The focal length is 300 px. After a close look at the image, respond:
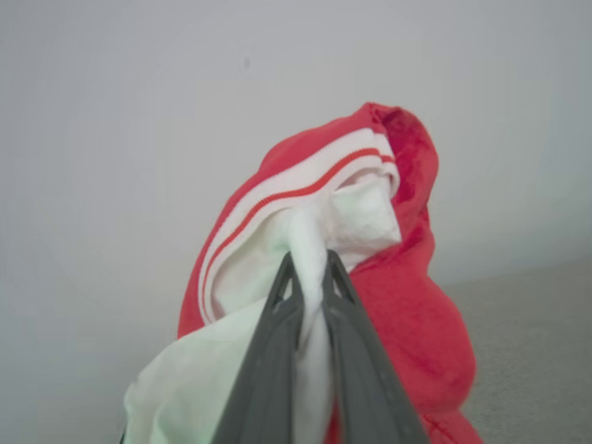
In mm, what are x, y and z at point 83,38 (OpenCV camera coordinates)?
(-258, -223, 363)

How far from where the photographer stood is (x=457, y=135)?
1.365ft

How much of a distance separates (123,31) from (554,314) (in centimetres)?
63.3

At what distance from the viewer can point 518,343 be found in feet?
1.136

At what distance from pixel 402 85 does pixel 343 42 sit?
0.305ft

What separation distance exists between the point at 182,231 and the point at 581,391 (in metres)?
0.560

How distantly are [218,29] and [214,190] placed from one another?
0.220 meters

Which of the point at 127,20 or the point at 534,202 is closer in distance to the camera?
the point at 127,20

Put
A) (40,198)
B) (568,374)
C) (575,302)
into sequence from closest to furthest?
(568,374) < (575,302) < (40,198)

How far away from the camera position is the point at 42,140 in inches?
16.94

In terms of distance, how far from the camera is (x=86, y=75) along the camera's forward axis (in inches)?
15.24

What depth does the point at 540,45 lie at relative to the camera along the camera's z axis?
13.57 inches

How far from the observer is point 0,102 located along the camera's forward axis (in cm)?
40.1

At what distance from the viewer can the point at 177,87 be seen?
389 mm

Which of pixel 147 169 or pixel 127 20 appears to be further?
pixel 147 169

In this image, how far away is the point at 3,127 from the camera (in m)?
0.418

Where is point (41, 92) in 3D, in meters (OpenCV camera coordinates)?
(-0.335, -0.171, 0.397)

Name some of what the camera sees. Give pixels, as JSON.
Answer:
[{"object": "red jersey", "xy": [413, 296]}]
